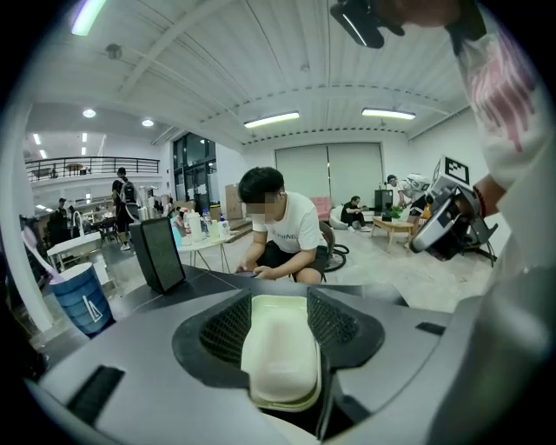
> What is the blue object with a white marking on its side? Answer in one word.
Cup
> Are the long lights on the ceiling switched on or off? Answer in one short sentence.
The long ceiling lights are switched on.
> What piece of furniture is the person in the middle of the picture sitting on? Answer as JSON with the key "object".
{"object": "chair"}
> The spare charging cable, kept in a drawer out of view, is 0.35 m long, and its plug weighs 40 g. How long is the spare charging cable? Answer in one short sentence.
The spare charging cable is 0.35 m long.
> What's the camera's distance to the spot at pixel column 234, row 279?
0.24 meters
